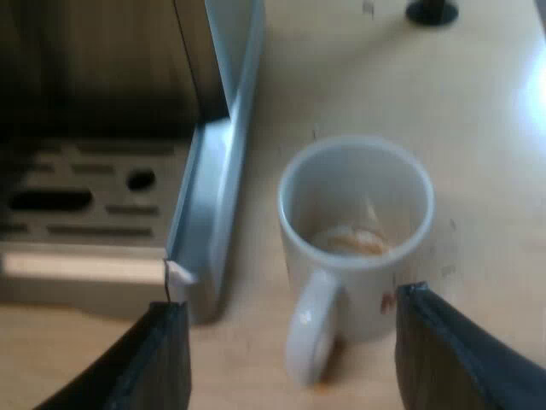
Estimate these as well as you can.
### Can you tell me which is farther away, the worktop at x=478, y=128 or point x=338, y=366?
The worktop at x=478, y=128

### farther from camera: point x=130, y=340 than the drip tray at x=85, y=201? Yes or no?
No

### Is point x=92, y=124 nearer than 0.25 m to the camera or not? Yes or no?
No

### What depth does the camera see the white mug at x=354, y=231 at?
Approximately 0.361 m

